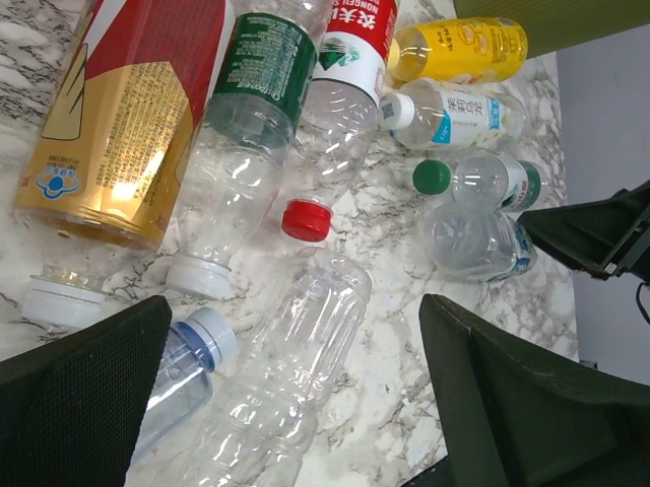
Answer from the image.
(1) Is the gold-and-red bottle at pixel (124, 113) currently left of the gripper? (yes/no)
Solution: Yes
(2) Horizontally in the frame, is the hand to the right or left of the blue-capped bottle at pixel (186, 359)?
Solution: Right
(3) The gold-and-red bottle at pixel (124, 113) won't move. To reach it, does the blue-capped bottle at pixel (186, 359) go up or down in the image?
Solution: Up
